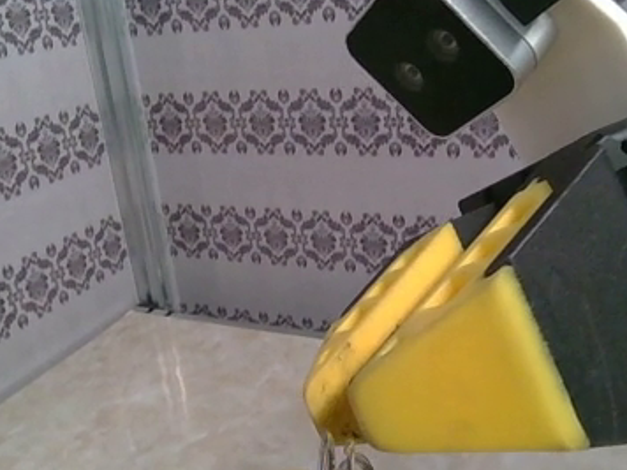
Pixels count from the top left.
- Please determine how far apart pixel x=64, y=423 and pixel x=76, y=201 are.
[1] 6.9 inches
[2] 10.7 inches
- 2
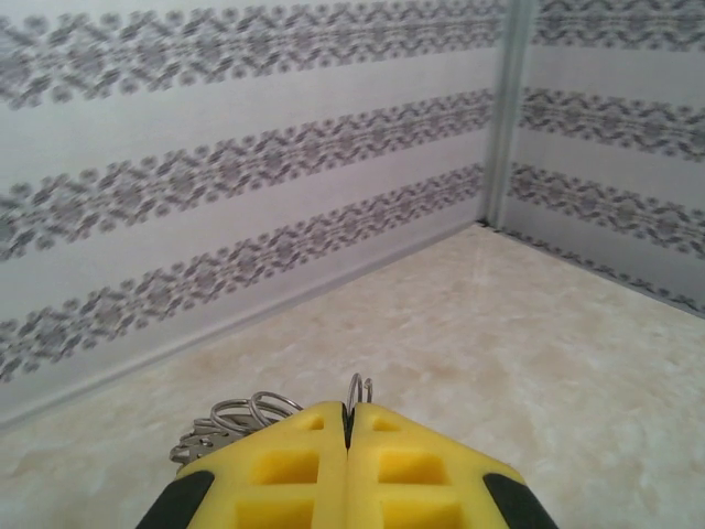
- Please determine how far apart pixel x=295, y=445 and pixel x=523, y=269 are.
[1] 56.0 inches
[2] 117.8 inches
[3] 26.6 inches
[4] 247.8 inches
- 3
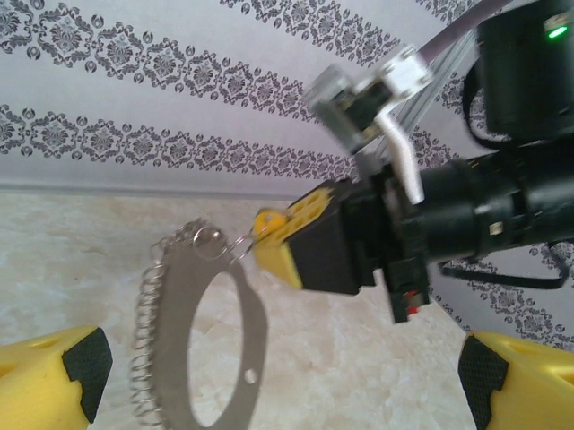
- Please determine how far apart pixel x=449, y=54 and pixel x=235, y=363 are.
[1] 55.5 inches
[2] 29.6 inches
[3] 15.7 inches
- 2
